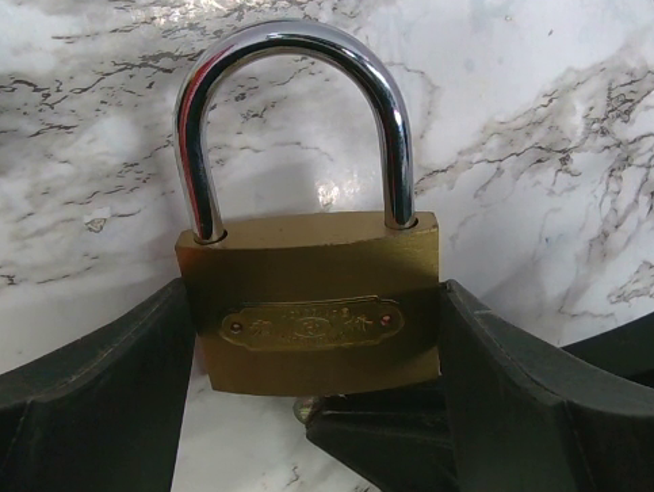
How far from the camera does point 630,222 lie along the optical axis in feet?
0.766

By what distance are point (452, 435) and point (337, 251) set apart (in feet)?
0.168

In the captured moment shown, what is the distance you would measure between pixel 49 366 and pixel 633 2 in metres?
0.231

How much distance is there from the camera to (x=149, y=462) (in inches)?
4.29

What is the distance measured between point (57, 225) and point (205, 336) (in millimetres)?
47

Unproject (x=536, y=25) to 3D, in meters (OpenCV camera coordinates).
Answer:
(0.075, -0.078, 0.183)

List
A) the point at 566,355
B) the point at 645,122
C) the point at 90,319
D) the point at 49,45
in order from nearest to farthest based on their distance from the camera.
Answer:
the point at 566,355, the point at 49,45, the point at 90,319, the point at 645,122

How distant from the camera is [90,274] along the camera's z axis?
5.60 inches

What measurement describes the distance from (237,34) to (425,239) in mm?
64

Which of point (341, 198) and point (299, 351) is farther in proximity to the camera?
point (341, 198)

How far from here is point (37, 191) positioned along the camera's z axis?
5.18 inches

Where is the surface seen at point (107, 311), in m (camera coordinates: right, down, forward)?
(-0.060, 0.018, 0.147)

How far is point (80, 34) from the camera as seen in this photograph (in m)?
0.126

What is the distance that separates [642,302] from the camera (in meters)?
0.253

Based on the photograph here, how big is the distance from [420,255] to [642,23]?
0.515 feet

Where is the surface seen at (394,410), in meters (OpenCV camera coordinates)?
(0.021, 0.049, 0.162)

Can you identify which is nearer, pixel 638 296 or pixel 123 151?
pixel 123 151

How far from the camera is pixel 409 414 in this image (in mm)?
158

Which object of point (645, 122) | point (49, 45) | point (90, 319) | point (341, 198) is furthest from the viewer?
point (645, 122)

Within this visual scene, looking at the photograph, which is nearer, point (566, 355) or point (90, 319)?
point (566, 355)

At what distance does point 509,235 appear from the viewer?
20.4 cm

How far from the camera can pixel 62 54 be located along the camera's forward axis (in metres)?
0.126
